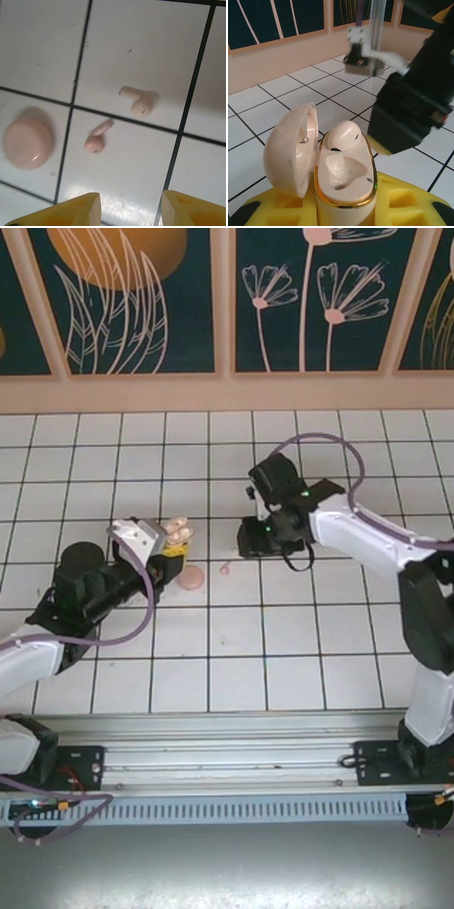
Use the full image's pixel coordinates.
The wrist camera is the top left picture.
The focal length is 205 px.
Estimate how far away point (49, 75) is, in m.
0.192
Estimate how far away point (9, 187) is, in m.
0.219
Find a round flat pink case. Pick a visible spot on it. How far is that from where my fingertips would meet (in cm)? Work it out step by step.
Where the fingertips would meet: pixel (130, 202), depth: about 9.3 cm
Round flat pink case: pixel (28, 138), depth: about 18.5 cm
Ahead = object depth - fingertip depth = 18.5 - 9.3 = 9.2 cm
Right of the fingertips: about -9.0 cm
Down from the fingertips: about -2.4 cm
Distance = sqrt(ahead^2 + right^2 + down^2) = sqrt(9.2^2 + (-9.0)^2 + (-2.4)^2) = 13.1 cm
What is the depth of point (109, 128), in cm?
17.9
